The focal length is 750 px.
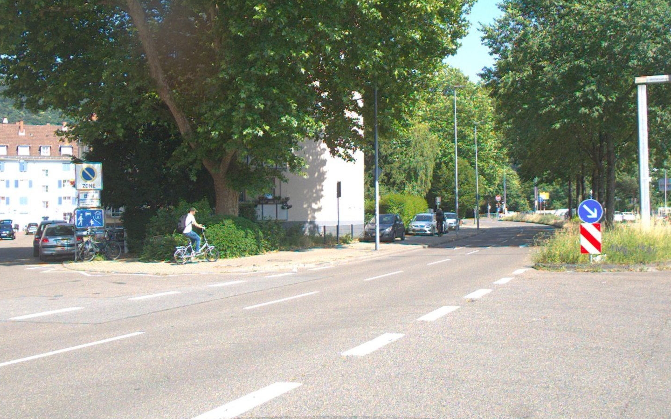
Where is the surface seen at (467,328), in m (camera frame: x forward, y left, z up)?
(9.77, -1.70, -1.46)

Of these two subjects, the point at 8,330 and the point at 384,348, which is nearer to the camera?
the point at 384,348

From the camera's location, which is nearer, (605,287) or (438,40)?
(605,287)

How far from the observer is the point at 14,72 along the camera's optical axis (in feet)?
109

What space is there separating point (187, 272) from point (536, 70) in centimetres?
2154

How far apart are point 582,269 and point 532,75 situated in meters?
19.2

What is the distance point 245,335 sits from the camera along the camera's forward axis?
9497 mm

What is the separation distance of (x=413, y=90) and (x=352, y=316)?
23.7 metres

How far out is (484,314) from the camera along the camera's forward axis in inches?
436

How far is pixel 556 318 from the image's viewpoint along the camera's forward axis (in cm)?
1063

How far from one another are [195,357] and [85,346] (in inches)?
69.4

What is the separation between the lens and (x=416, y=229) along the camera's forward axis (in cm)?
5224

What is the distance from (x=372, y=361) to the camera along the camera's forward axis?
7808mm

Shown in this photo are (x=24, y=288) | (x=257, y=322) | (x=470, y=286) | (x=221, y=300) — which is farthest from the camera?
(x=24, y=288)

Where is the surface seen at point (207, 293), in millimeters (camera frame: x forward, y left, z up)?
(15631, 2663, -1668)

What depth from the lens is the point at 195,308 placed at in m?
12.8

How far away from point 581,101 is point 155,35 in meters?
18.1

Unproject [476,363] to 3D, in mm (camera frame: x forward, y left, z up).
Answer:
(7498, -1391, -1445)

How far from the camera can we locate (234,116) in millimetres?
24115

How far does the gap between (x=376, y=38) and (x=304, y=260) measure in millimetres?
7838

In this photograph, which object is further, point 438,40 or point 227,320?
point 438,40

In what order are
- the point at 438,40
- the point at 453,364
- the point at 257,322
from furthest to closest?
the point at 438,40
the point at 257,322
the point at 453,364

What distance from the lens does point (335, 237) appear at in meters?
40.1
